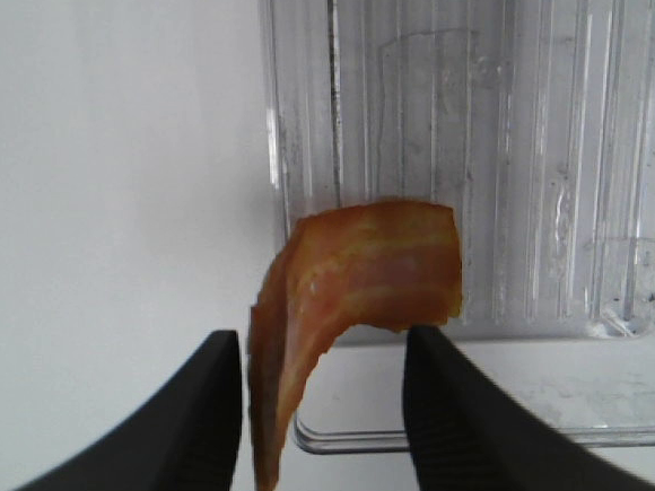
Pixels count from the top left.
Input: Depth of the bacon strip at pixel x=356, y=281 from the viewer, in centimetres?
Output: Close to 18.7 cm.
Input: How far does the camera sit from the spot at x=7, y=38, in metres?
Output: The spot at x=7, y=38 sits about 0.172 m away.
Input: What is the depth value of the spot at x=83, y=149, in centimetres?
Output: The spot at x=83, y=149 sits about 18.2 cm away.
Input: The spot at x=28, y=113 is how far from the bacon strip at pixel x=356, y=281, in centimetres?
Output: About 12.0 cm apart.
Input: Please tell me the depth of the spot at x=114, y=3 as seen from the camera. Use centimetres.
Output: 17.0 cm from the camera.
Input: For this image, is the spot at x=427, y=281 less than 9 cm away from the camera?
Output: no
